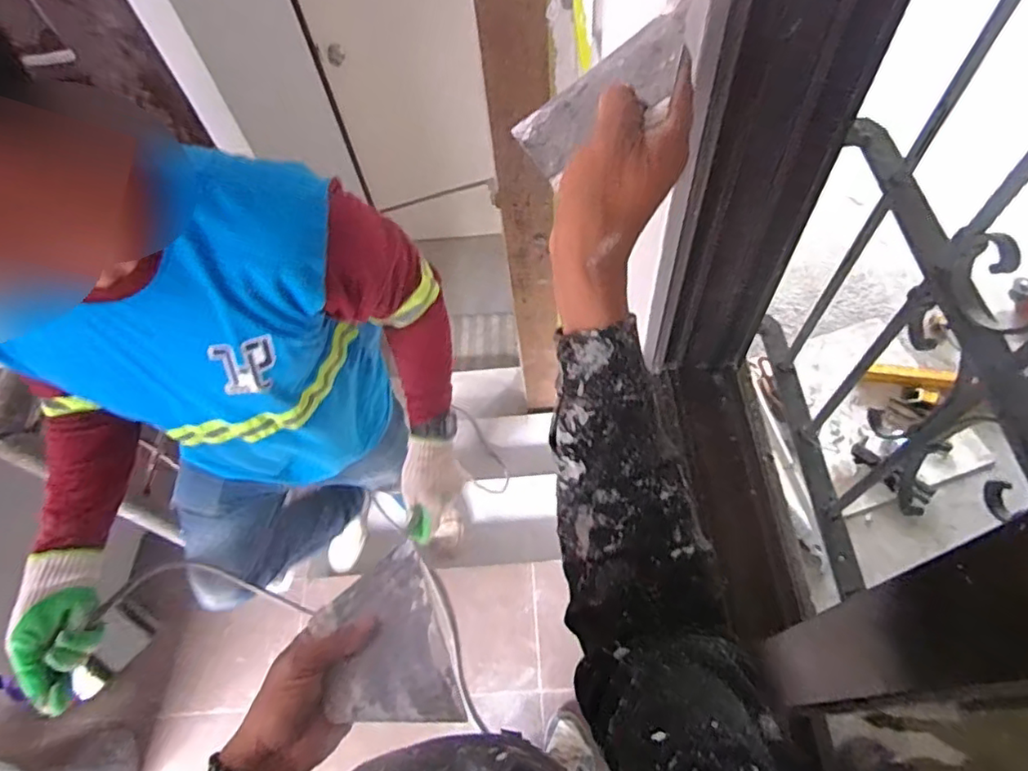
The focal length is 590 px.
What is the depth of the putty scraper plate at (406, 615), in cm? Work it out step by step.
Opposite edges: (407, 540), (445, 722)
Physical size ~ 15.1 cm
Size in the image = sqrt((445 - 407)**2 + (722 - 540)**2) = 186 px
Depth = focal length * physical size / size in the image = 590 * 15.1 / 186 = 47.9 cm
